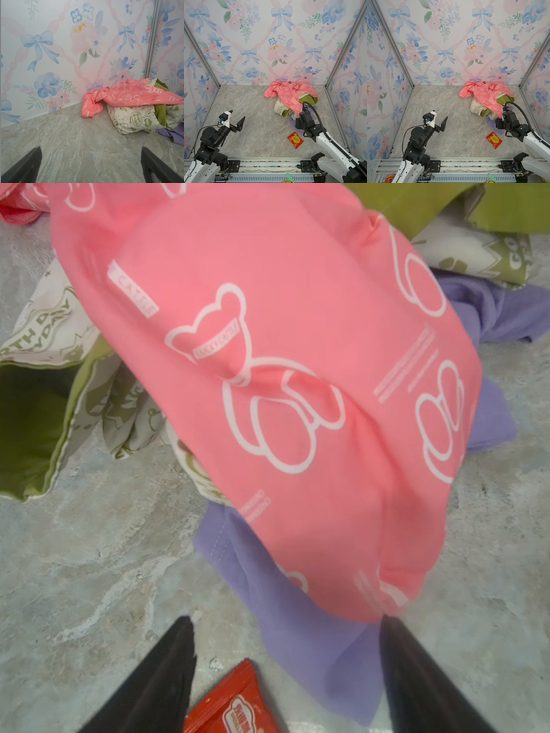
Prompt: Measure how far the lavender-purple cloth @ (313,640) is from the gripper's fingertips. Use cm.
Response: 7.6 centimeters.

